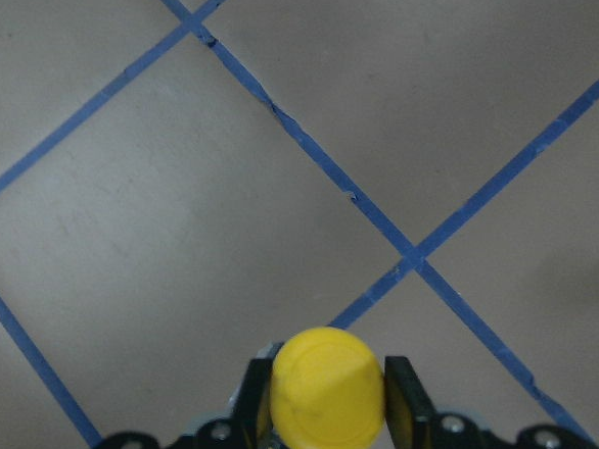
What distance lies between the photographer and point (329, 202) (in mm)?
324

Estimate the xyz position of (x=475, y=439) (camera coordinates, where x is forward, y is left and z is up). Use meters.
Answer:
(0.109, -0.040, -0.049)

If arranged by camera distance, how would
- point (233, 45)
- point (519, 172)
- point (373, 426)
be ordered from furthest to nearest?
1. point (233, 45)
2. point (519, 172)
3. point (373, 426)

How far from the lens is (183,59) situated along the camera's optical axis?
346mm

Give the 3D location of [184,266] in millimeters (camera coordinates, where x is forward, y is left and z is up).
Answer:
(327, 80, -29)

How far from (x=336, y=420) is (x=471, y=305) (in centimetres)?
19.6

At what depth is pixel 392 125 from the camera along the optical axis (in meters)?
0.327

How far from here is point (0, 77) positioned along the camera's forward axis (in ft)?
1.171

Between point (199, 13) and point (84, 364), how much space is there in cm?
26.6

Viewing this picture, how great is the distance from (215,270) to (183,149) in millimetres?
90

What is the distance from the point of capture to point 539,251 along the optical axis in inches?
12.14

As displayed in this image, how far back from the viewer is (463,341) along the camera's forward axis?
1.003 ft

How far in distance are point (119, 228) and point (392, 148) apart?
0.200 metres

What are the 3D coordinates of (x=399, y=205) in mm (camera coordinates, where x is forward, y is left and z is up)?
(320, -67, 13)

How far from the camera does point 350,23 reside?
339 mm

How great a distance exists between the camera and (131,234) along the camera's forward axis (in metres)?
0.333

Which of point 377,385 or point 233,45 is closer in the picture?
point 377,385

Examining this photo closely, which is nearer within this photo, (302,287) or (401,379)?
(401,379)

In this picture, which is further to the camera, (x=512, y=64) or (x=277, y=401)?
(x=512, y=64)

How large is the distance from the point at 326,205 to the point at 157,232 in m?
0.120

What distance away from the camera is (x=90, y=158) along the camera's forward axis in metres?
0.343

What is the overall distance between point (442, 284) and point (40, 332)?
10.92 inches

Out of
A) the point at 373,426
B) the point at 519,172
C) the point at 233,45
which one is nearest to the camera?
the point at 373,426
